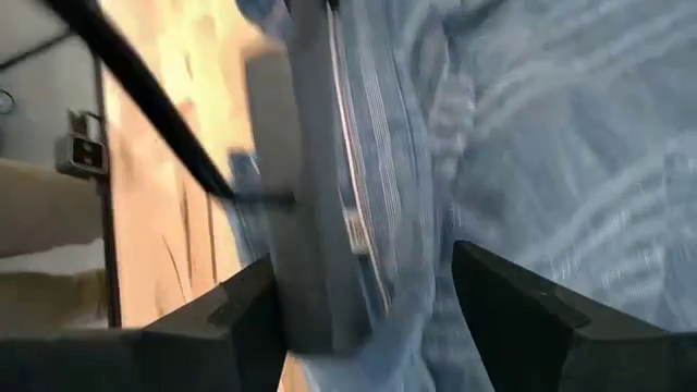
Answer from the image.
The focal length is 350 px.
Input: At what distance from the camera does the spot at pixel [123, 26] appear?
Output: 50.7 centimetres
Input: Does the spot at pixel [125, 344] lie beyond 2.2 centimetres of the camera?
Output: yes
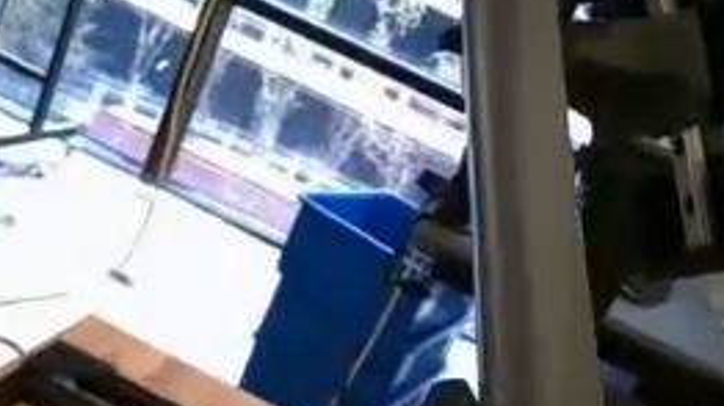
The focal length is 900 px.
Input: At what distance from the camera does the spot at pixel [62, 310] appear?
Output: 248.9 centimetres
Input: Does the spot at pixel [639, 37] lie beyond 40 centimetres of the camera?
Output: no
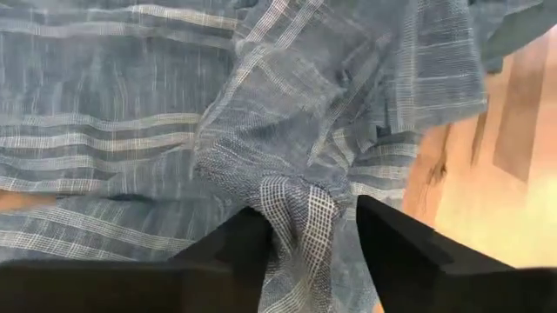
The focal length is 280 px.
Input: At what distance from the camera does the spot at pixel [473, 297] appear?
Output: 4.4 centimetres
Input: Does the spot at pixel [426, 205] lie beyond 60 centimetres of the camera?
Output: no
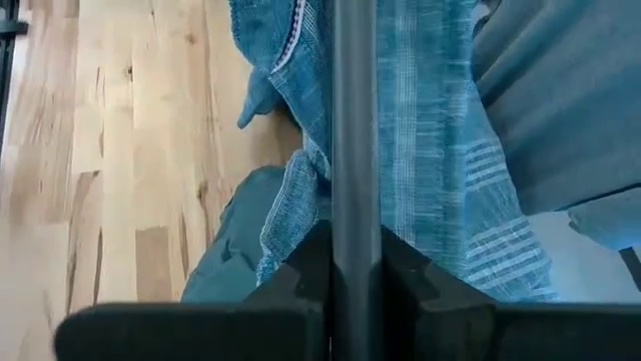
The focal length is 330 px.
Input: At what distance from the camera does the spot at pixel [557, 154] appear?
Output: 48.0 centimetres
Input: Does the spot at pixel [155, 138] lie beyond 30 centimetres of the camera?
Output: yes
